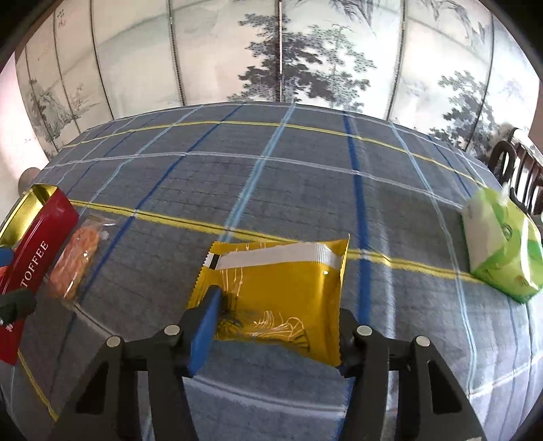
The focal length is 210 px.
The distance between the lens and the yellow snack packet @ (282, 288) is 10 cm.
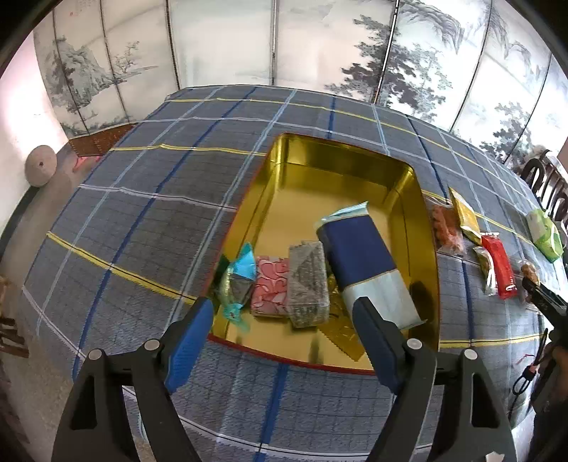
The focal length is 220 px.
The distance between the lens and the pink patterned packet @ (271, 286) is 16 cm.
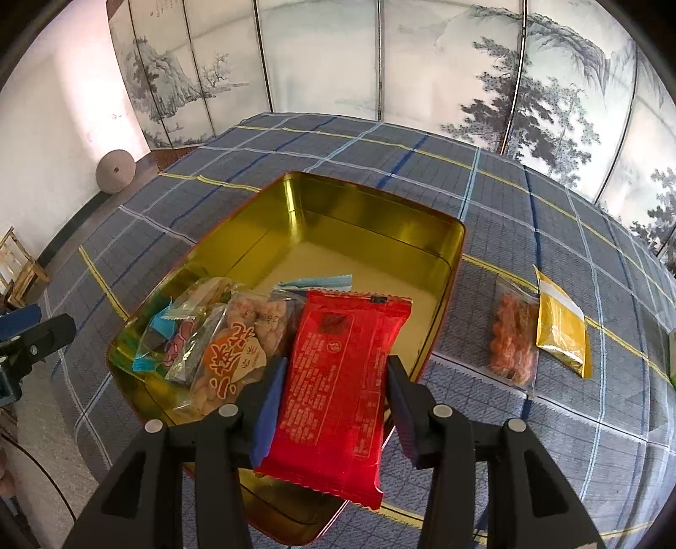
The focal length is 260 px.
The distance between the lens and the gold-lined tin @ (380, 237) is 24 cm.
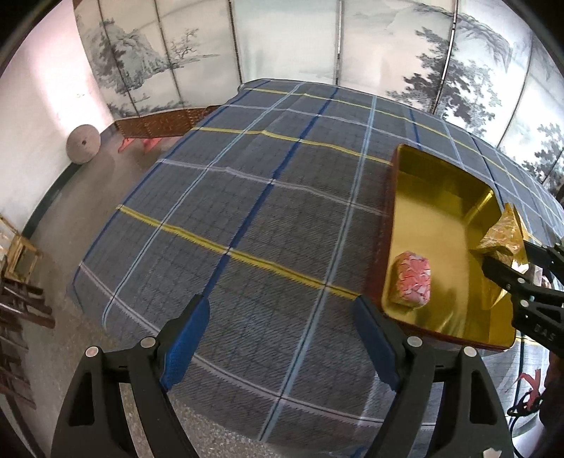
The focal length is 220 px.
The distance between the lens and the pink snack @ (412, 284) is 16 cm.
